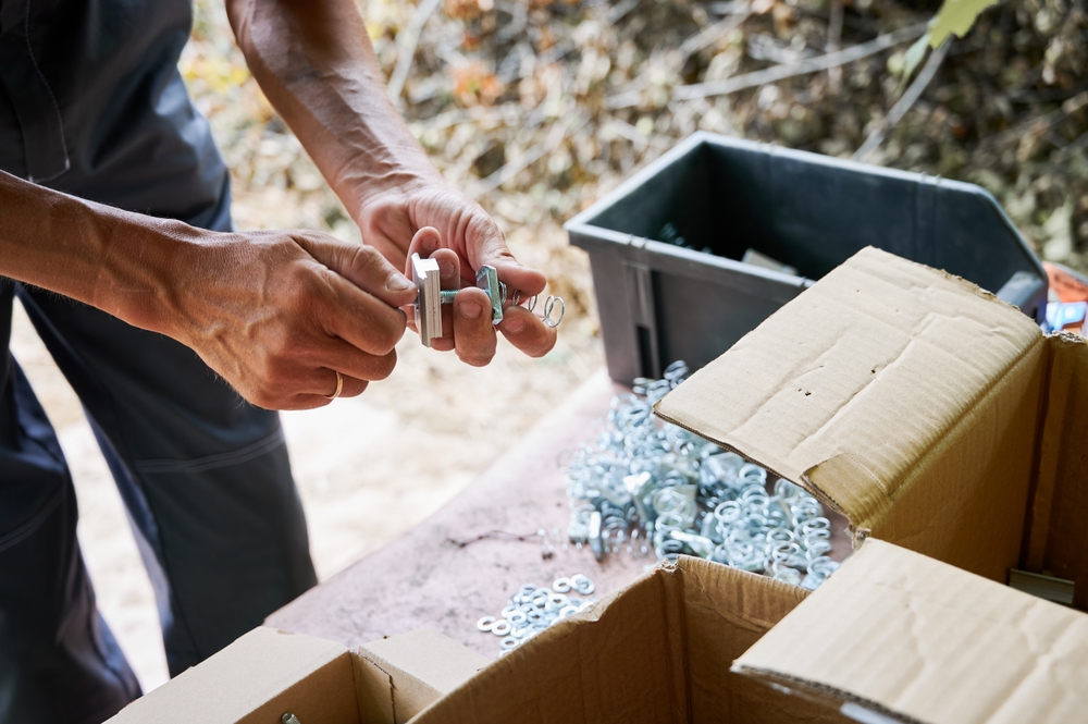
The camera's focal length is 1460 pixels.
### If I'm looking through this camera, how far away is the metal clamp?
Maybe 0.831 metres.

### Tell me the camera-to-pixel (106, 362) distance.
It's 1.049 metres away.

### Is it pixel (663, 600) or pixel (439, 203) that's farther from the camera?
Pixel (439, 203), by depth.

